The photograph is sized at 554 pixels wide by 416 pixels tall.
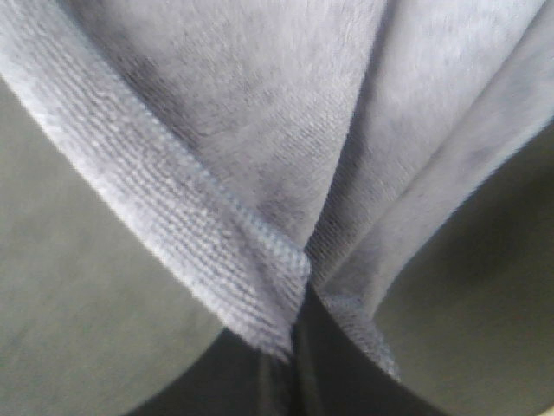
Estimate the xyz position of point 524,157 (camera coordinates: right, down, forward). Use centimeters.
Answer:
(11.1, -1.6, 19.7)

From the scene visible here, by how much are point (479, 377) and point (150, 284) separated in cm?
18.0

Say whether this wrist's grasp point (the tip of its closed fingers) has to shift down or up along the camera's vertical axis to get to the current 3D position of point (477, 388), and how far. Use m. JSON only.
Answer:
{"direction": "down", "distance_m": 0.069}

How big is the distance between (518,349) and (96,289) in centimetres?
22.7

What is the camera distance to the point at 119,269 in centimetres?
24.6

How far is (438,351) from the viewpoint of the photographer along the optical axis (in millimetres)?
223

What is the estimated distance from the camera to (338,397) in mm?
64

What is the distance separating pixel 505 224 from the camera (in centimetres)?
20.7

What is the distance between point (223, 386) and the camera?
0.067 metres

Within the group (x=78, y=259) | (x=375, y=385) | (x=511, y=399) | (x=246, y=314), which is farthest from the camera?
(x=78, y=259)

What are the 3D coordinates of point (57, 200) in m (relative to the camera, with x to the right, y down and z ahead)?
(-0.123, 0.004, 0.245)

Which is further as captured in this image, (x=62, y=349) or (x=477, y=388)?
(x=62, y=349)

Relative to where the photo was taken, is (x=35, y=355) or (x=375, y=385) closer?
(x=375, y=385)

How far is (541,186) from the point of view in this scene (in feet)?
0.656

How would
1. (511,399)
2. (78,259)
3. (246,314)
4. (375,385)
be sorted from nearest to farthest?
(375,385), (246,314), (511,399), (78,259)

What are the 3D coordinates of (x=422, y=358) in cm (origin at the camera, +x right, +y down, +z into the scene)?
(7.5, 8.5, 22.5)

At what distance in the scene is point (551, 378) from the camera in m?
0.215

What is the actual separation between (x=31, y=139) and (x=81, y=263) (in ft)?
0.243

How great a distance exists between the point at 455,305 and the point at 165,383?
0.551 ft

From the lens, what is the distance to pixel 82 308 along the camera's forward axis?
0.255m

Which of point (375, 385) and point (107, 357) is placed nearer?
point (375, 385)

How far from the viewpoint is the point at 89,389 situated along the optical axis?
26.5 centimetres

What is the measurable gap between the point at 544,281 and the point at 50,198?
0.853 ft

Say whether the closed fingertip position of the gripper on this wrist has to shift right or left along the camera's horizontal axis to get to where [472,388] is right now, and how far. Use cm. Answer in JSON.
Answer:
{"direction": "right", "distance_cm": 10.0}

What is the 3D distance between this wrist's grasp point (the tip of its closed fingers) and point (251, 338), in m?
0.038

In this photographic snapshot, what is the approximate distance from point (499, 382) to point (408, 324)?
0.053 meters

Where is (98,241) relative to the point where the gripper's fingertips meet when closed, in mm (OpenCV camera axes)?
(-101, -4, 125)
